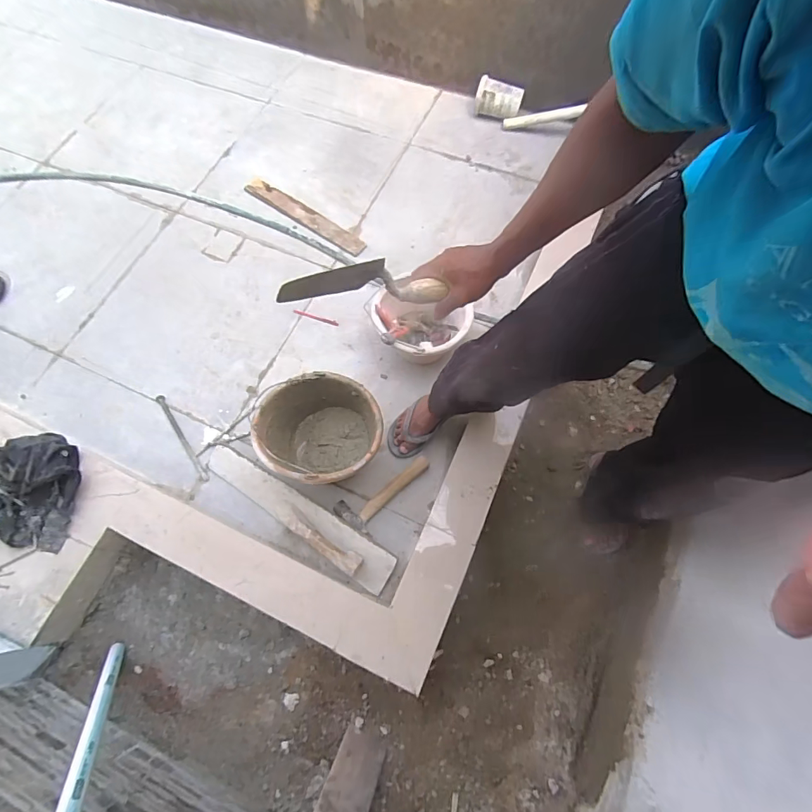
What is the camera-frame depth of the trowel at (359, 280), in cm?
55.0
